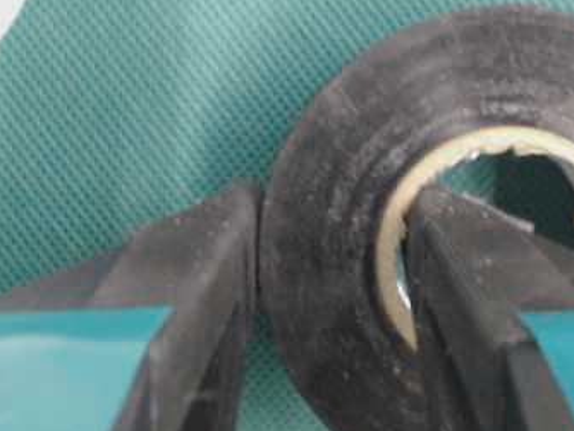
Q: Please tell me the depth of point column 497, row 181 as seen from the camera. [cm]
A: It's 17.8 centimeters away.
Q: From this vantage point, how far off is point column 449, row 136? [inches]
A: I'd estimate 6.3 inches.
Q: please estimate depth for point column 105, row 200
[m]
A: I'd say 0.169 meters.
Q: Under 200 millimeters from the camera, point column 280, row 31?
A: yes
